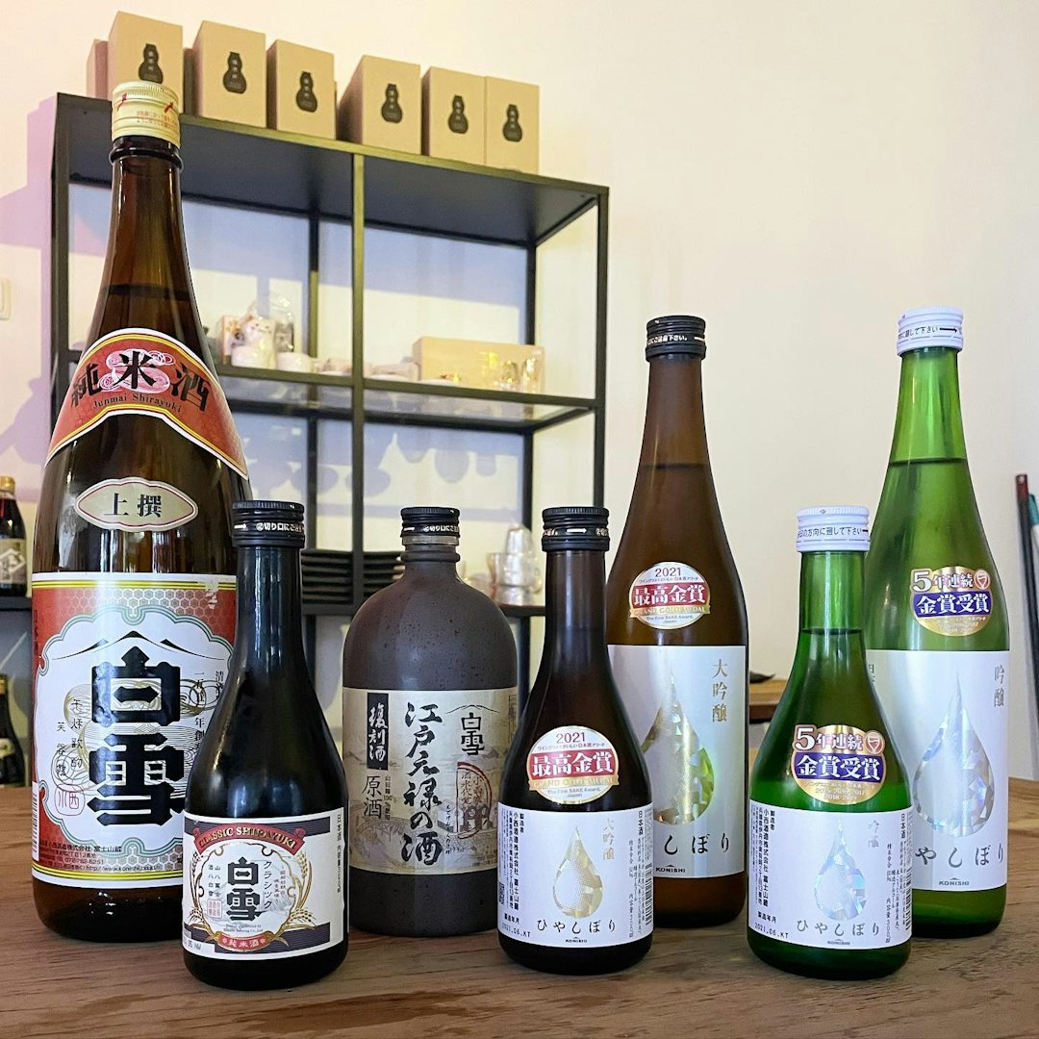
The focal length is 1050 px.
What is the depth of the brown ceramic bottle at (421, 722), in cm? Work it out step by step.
Endpoints: (429, 506), (429, 935)
Physical size ≈ 20.4 cm
Size in the image = 935 − 506 = 429 px
Depth = focal length × physical size ÷ size in the image = 1050 × 20.4 ÷ 429 = 49.9 cm
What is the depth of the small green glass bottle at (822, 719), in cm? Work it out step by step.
Endpoints: (830, 505), (827, 979)
Physical size ≈ 20.1 cm
Size in the image = √((830 − 827)² + (979 − 505)²) = 474 px
Depth = focal length × physical size ÷ size in the image = 1050 × 20.1 ÷ 474 = 44.5 cm
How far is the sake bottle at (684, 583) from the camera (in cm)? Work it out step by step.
Endpoints: (676, 313), (676, 925)
Physical size ≈ 31.4 cm
Size in the image = 925 − 313 = 612 px
Depth = focal length × physical size ÷ size in the image = 1050 × 31.4 ÷ 612 = 53.9 cm
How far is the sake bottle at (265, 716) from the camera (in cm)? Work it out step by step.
Endpoints: (262, 501), (262, 991)
Physical size ≈ 19.7 cm
Size in the image = 991 − 501 = 490 px
Depth = focal length × physical size ÷ size in the image = 1050 × 19.7 ÷ 490 = 42.2 cm
